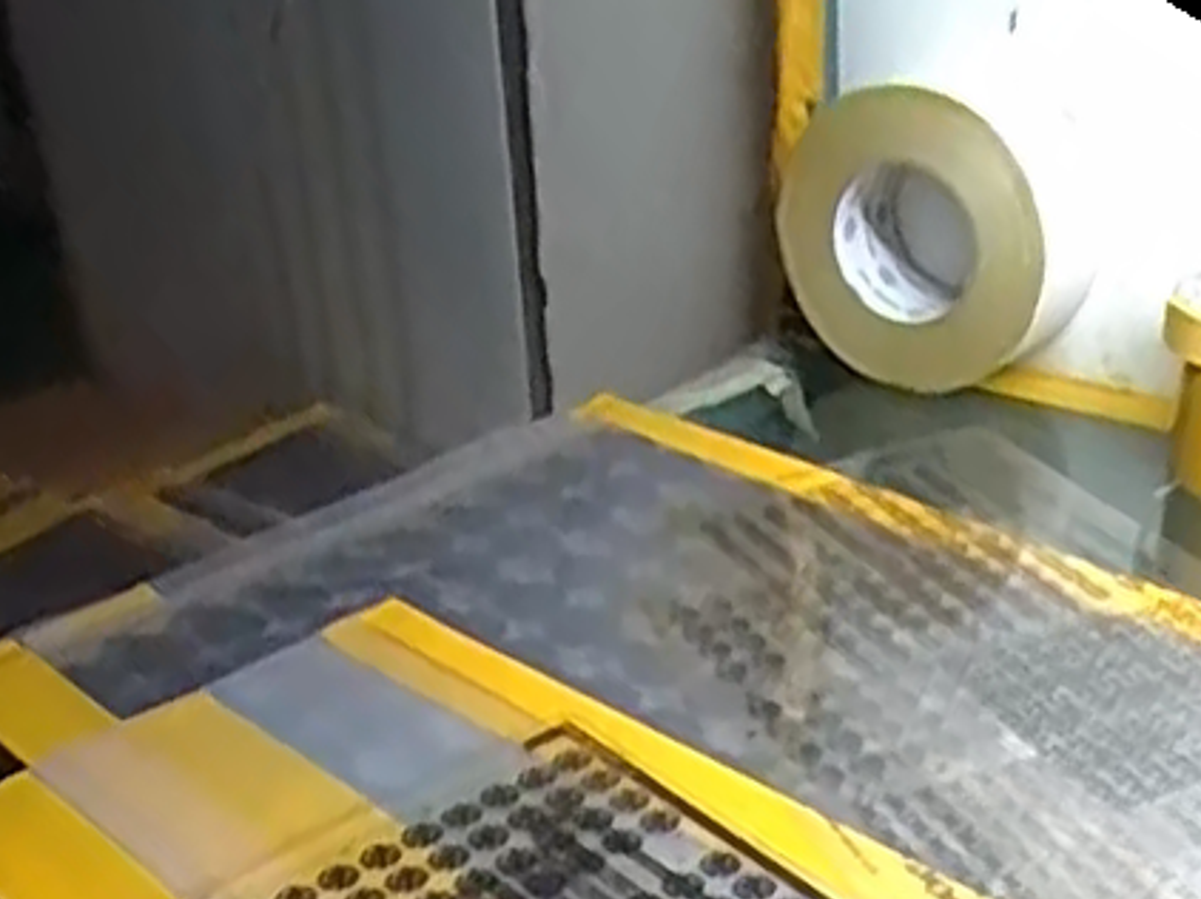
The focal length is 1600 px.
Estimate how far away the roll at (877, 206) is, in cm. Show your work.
Edges: (776, 237), (1095, 237)
Real size ≈ 15.0 cm
Apparent size = 1095 - 776 = 319 px
Distance from the camera = focal length × real size / apparent size = 1600 × 15.0 / 319 = 75.2 cm
